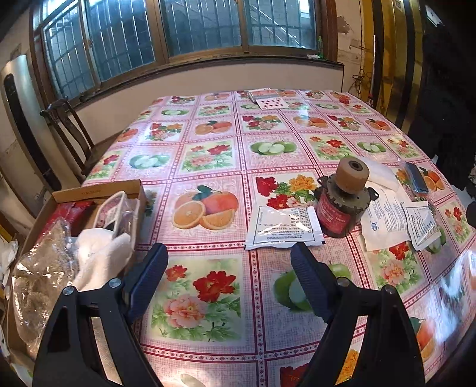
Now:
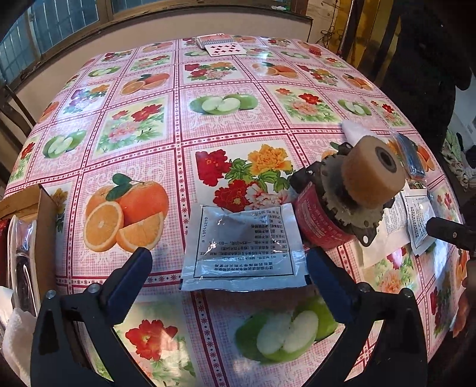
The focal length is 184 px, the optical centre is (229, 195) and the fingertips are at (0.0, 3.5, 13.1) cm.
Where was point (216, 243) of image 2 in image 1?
[267, 225]
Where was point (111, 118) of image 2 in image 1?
[190, 149]
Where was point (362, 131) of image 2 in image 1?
[372, 163]
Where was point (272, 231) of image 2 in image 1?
[301, 218]
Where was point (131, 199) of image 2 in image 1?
[212, 200]
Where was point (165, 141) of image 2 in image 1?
[235, 169]
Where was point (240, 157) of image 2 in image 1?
[284, 181]
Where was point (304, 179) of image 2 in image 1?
[320, 190]
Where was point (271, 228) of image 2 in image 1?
[300, 217]
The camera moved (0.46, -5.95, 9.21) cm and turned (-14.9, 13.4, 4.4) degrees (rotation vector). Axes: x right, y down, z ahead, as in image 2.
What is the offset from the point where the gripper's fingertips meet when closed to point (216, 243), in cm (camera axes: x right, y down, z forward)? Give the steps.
Same point in image 1: (267, 225)
Lens distortion: small
Corrected for the turn = (267, 225) rotated by (14.9, -13.4, -4.4) degrees = (223, 175)
Parallax in y = 175 - 243 = -68 px
Pixels from centre = 175 - 195 = -20 px
Depth = (focal length * move down - pixels from centre * move ahead) / parallax = (184 * (-5.95) - (-20) * 9.21) / (-68) = (-1094.8 - (-184.2)) / (-68) = -910.6 / (-68) = 13.4 cm
Right of the camera = (x - centre x) * depth / focal length = (216 - 229) * 13.4 / 184 = -0.9 cm
Down from the camera = (y - centre y) * depth / focal length = (243 - 195) * 13.4 / 184 = 3.5 cm
From the fingertips = (right, down, depth) - fingertips = (-0.9, 3.5, 13.4) - (0.0, 3.5, 13.1) = (-0.9, 0.0, 0.3) cm
Between the fingers? yes
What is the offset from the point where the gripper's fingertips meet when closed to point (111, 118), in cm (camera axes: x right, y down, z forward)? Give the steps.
Same point in image 1: (190, 149)
Lens distortion: too large to triangulate
Depth by eye ~ 21.8 cm
Right of the camera ~ -18.0 cm
Down from the camera ~ -11.7 cm
From the fingertips = (right, down, depth) - fingertips = (-18.0, -11.7, 21.8) - (0.0, 3.5, 13.1) = (-18.0, -15.2, 8.7) cm
Between the fingers? no
